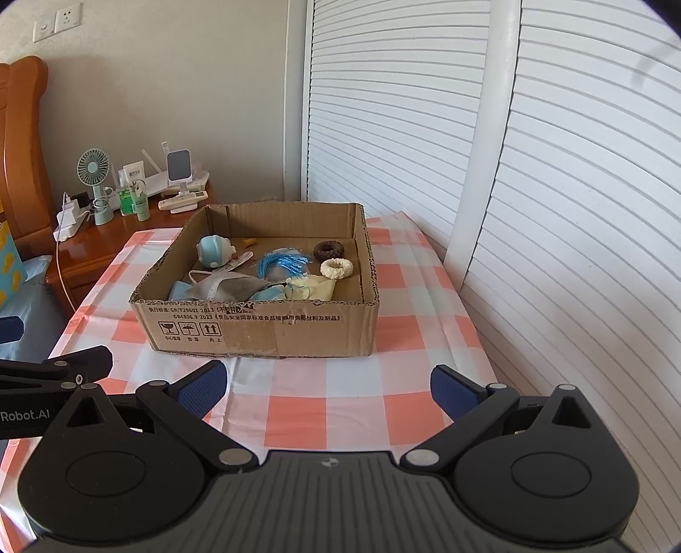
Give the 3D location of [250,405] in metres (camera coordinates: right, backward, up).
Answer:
(-0.078, -0.288, -0.110)

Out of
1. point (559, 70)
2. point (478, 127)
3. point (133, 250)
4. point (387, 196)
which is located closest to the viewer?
point (559, 70)

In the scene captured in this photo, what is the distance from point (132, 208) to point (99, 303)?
477 millimetres

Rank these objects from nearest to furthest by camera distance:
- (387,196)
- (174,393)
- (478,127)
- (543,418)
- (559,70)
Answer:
(543,418), (174,393), (559,70), (478,127), (387,196)

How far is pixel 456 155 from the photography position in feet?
1.508

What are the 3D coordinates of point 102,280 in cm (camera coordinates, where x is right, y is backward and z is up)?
(-37.9, -43.1, 2.0)

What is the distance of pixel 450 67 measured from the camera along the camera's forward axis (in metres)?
0.396

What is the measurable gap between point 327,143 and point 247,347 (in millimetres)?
747

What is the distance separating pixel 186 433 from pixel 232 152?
1086 millimetres

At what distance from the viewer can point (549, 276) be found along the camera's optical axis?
32.5cm

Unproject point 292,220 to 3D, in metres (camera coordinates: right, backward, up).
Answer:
(-0.060, -0.498, 0.114)

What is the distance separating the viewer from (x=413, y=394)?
0.300m

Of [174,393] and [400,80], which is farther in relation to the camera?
[400,80]

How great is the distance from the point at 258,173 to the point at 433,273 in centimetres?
82.7

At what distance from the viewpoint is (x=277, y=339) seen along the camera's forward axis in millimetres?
311

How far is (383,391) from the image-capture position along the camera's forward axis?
0.999 feet

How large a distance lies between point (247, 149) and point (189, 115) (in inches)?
9.47

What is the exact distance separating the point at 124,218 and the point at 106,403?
33.87 inches

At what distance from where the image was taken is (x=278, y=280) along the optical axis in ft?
1.289

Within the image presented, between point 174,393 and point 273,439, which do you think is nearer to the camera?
point 174,393

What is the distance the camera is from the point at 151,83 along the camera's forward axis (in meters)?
0.704

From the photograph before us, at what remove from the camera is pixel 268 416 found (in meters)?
0.280

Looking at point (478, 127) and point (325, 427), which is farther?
point (478, 127)
